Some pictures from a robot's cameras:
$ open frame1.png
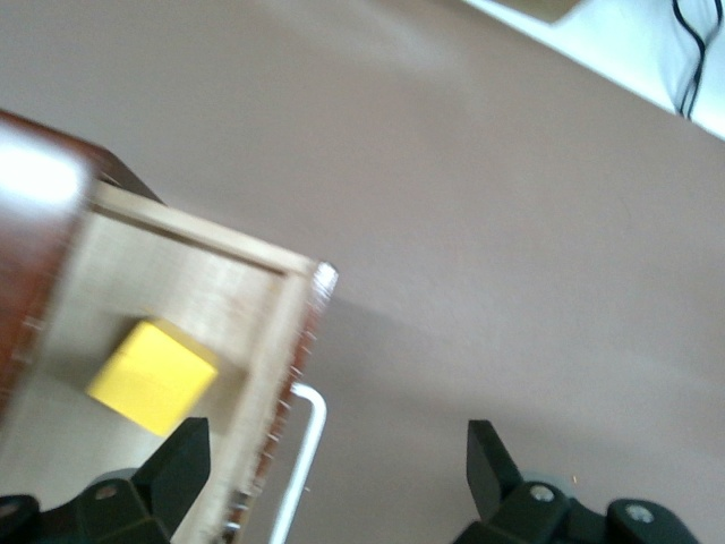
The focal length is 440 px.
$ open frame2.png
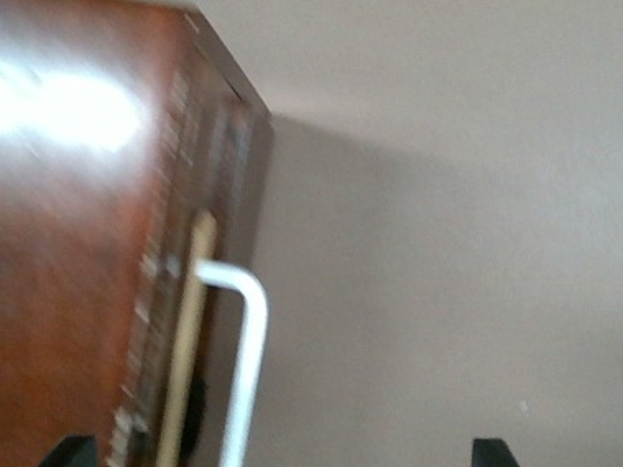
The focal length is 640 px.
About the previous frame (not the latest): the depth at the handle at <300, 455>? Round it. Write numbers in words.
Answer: forty-four centimetres
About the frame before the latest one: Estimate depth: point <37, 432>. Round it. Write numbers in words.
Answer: twenty-seven centimetres
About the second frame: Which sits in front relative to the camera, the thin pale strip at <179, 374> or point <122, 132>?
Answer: point <122, 132>
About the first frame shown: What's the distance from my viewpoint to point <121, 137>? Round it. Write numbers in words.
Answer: forty centimetres
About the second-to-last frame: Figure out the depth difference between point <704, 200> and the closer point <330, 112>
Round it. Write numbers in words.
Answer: twelve centimetres
